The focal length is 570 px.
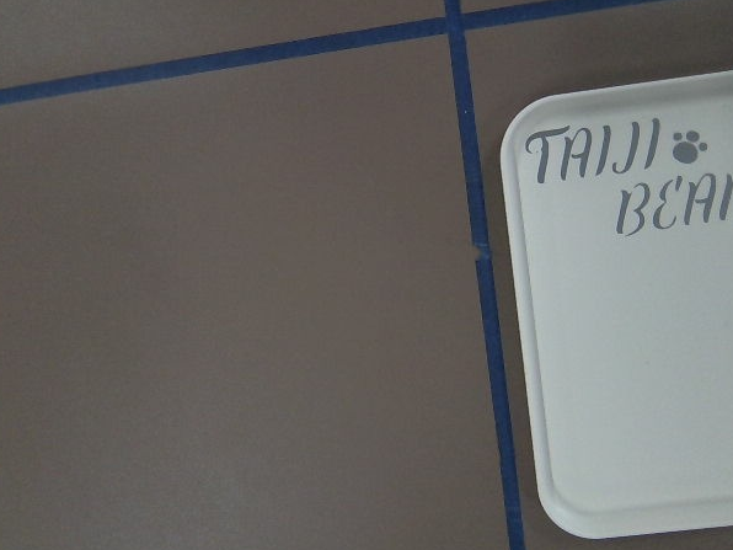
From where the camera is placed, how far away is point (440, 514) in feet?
1.190

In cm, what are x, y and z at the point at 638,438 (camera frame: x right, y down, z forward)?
(16.6, 10.0, 34.6)

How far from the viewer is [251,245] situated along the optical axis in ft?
1.176

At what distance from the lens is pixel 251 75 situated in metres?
0.349

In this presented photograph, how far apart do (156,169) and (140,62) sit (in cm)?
6.6

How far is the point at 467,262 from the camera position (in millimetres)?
348

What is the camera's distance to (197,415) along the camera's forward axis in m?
0.371

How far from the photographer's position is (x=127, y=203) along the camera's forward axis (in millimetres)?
363

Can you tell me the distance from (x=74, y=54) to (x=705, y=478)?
0.468m

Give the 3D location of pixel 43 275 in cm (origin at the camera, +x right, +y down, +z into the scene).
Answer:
(-20.8, 0.0, 37.1)

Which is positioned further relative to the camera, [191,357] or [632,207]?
[191,357]

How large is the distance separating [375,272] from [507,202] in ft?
0.293

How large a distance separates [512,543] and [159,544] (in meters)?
0.230

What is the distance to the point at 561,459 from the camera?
0.350 meters

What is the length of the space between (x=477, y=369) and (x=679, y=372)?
0.120 meters

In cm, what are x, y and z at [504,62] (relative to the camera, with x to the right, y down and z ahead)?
(8.2, -12.5, 33.6)

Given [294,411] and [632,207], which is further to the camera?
[294,411]

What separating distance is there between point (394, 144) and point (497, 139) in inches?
2.43

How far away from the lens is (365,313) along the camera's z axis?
0.356m

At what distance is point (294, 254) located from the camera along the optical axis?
357 millimetres
